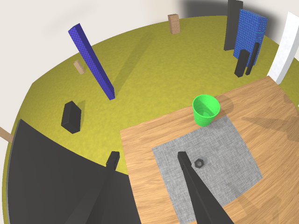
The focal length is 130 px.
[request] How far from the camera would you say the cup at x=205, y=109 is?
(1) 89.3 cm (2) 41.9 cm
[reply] 2
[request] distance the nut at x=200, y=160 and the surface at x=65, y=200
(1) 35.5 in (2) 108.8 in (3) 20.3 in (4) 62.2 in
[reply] 3
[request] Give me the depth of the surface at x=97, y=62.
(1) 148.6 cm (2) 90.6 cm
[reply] 1
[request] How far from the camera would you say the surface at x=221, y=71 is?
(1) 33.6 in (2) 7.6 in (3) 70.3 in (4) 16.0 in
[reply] 3
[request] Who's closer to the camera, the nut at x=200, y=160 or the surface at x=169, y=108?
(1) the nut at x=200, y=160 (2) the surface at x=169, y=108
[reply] 1
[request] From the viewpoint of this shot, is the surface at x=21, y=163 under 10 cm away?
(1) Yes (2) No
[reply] 2
